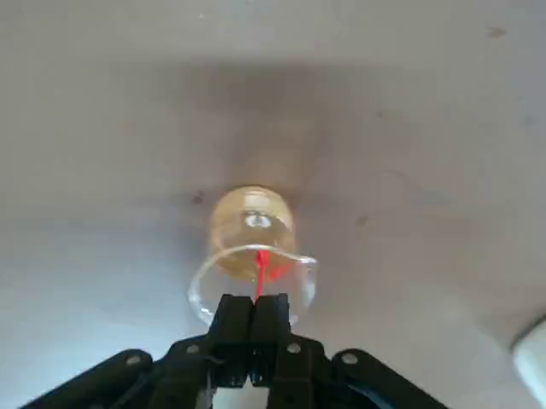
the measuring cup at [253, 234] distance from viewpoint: 221 mm
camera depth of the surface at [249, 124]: 254 mm
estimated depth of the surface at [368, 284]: 340 mm
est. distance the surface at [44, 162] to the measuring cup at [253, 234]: 181 mm
